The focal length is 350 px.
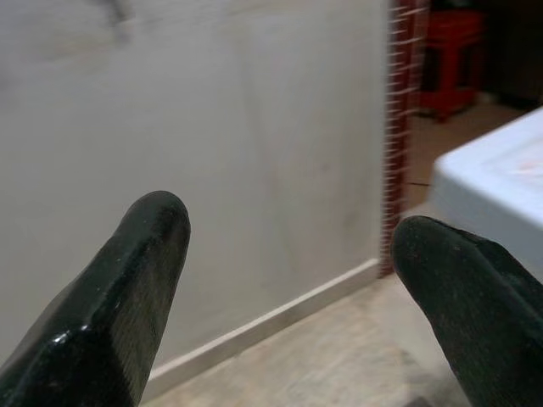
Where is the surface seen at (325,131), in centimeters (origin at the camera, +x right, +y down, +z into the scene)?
(12.2, -15.1, 77.9)

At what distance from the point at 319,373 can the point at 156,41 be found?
2.746 feet

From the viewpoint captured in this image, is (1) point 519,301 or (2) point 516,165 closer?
(1) point 519,301

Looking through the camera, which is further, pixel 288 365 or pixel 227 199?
pixel 288 365

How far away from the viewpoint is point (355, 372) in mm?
866

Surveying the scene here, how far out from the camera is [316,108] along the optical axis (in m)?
0.756

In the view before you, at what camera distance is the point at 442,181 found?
28.0 centimetres

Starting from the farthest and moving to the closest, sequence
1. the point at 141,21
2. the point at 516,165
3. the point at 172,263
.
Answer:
1. the point at 141,21
2. the point at 516,165
3. the point at 172,263

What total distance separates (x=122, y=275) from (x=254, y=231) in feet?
2.423

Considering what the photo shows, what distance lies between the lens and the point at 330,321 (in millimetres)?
991

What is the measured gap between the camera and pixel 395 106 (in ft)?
2.610

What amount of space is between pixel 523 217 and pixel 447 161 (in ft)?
0.249

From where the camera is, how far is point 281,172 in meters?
0.771

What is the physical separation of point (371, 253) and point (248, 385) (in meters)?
0.504

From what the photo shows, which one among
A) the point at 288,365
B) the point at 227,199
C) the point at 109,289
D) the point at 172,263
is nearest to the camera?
the point at 109,289

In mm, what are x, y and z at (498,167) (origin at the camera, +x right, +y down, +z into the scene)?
(181, -23, 271)

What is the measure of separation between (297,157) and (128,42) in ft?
1.322

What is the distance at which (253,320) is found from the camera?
94.1 cm

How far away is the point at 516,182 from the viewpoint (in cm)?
25.4

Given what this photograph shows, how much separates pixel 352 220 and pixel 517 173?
657 mm

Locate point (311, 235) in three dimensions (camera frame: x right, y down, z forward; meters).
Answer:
(0.102, 0.097, 0.877)

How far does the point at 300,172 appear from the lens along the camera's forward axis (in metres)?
0.790

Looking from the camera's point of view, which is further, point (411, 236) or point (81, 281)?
point (411, 236)
